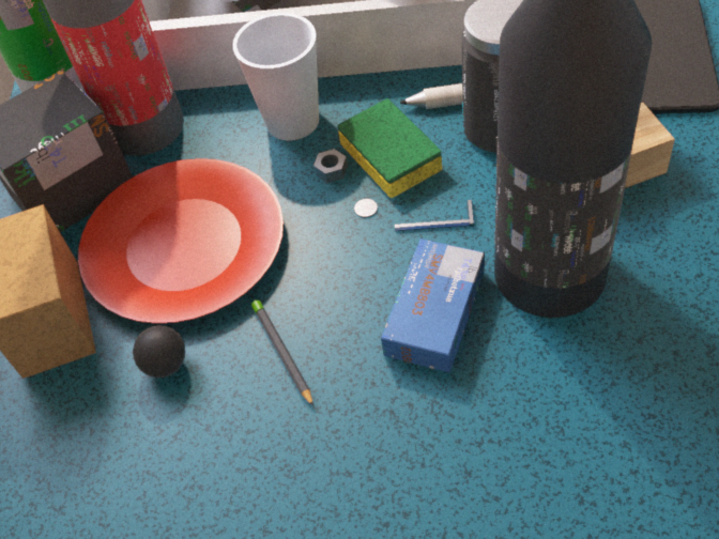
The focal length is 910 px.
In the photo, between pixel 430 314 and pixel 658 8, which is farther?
pixel 658 8

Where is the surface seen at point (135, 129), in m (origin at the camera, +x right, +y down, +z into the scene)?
(-0.205, -0.128, 0.826)

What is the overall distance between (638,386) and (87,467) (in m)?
0.406

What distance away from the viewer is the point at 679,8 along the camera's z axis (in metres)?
0.881

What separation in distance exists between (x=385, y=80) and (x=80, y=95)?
0.286m

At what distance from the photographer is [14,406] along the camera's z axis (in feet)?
2.304

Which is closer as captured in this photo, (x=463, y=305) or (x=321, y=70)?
(x=463, y=305)

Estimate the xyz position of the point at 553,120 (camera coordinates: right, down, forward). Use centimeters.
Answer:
(11.4, -8.8, 53.4)

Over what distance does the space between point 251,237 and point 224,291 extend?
0.194 ft

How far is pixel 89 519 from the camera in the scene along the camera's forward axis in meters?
0.640

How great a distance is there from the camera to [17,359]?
0.697m

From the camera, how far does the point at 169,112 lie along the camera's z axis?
0.838 m

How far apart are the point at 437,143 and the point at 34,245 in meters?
0.357

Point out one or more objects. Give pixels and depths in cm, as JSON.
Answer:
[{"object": "nut", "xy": [327, 160], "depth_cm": 81.4}, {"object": "hex key", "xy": [442, 224], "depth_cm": 75.9}, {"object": "box", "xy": [30, 292], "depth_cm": 66.7}]

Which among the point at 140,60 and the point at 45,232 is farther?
the point at 140,60

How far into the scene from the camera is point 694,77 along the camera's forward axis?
82.4 cm

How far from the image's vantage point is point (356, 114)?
0.818 meters

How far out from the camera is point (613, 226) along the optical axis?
0.637m
